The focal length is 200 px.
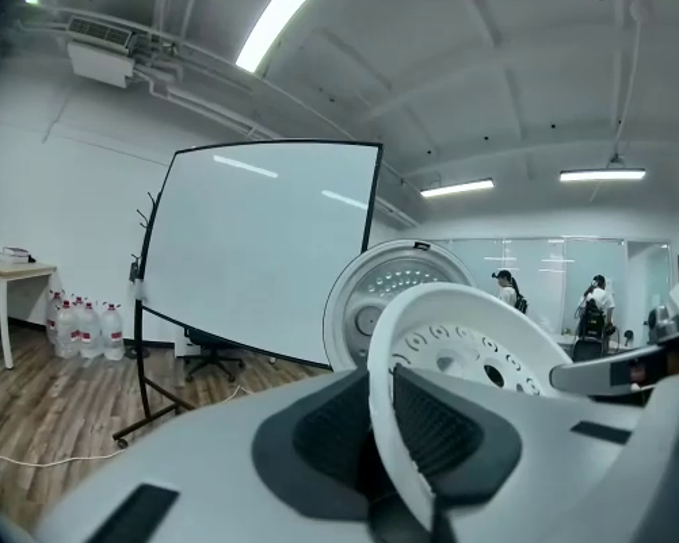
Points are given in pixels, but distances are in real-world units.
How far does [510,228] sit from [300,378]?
163.35 inches

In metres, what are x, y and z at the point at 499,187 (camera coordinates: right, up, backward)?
(3.096, 1.698, -3.093)

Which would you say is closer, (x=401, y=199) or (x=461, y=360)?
(x=461, y=360)

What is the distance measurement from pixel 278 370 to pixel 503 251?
4.050 meters

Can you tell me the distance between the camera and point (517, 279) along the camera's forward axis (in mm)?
2731

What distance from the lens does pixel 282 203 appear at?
2.563 feet

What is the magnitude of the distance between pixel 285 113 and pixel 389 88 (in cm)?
155.7

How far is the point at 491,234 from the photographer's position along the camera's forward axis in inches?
125.05

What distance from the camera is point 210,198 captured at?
0.856 m

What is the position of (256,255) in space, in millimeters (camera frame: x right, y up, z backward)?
(-321, 62, -785)

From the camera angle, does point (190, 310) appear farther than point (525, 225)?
No

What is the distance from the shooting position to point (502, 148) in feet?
7.414

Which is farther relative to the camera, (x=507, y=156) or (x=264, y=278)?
(x=507, y=156)

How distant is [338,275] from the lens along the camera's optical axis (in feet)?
2.367

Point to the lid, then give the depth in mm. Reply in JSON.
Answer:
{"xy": [381, 293], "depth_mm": 299}

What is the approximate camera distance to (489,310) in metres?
0.150

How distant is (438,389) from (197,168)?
1265 mm

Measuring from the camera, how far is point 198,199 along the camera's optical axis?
87.3 cm
